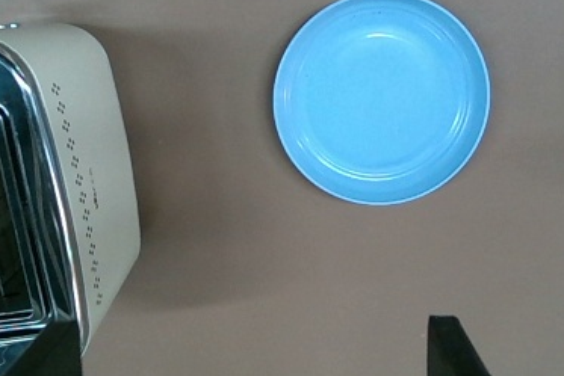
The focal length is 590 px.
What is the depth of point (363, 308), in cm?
59.9
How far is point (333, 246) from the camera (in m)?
0.586
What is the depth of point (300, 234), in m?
0.582
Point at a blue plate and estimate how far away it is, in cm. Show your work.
Pixel: (383, 92)
Opposite edges: (274, 98), (489, 98)
Apparent size = 489 - 274 = 215 px
True size ≈ 19.9 cm
Depth = focal length × true size / apparent size = 590 × 19.9 / 215 = 54.6 cm
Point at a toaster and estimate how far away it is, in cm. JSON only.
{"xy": [6, 115], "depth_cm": 36.9}
